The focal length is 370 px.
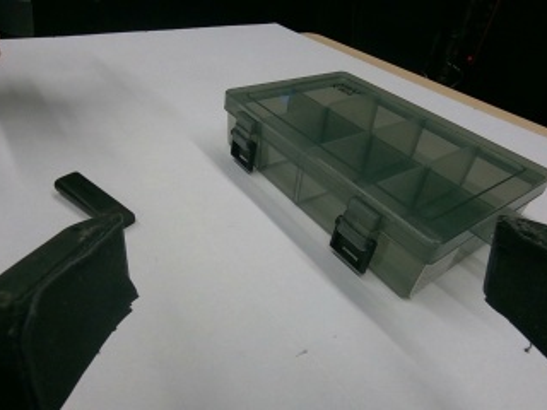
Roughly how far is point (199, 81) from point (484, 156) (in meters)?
0.30

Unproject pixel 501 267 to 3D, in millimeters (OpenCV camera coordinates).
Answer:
(52, 14, 83)

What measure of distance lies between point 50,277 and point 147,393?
0.11 m

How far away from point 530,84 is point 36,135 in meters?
1.70

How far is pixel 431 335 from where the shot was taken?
0.616 feet

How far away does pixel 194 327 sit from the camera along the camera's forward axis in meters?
0.18

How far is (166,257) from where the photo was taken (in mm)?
211

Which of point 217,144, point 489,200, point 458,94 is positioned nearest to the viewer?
point 489,200

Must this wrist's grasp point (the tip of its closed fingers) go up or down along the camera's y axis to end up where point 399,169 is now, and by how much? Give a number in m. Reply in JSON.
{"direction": "up", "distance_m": 0.030}

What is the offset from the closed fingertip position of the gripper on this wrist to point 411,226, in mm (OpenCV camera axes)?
(58, 4, 69)

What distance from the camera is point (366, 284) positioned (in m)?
0.21

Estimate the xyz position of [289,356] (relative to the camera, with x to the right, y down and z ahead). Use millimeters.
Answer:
(8, 70, 171)

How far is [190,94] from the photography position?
0.39 metres

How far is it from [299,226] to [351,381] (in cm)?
10.3

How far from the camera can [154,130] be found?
32.0cm

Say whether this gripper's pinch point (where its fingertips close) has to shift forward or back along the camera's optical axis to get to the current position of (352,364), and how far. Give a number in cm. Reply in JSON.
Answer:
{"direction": "forward", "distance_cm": 5.9}

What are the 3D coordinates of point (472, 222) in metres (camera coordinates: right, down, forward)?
(0.103, 0.009, 0.191)

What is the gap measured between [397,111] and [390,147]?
78 millimetres

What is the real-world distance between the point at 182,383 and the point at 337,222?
0.11 metres

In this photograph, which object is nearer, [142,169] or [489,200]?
[489,200]

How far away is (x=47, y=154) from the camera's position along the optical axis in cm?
27.8

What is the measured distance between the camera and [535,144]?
0.38m

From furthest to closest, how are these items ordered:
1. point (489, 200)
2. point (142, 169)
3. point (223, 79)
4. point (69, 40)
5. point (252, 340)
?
point (69, 40)
point (223, 79)
point (142, 169)
point (489, 200)
point (252, 340)

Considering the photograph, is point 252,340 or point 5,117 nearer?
point 252,340

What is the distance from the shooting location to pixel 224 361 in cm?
16.6

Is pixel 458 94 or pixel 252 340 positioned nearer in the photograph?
pixel 252 340

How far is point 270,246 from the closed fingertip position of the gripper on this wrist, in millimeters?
115
